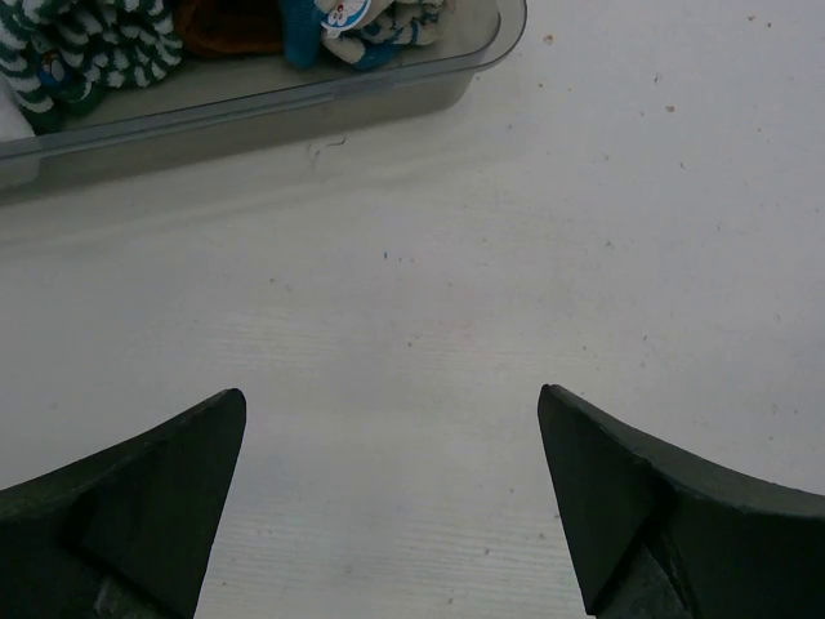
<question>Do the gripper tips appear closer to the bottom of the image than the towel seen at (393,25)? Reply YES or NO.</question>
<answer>YES</answer>
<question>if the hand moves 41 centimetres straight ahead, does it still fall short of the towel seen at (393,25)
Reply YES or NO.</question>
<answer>NO</answer>
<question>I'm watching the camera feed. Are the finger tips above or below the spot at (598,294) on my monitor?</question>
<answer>below</answer>
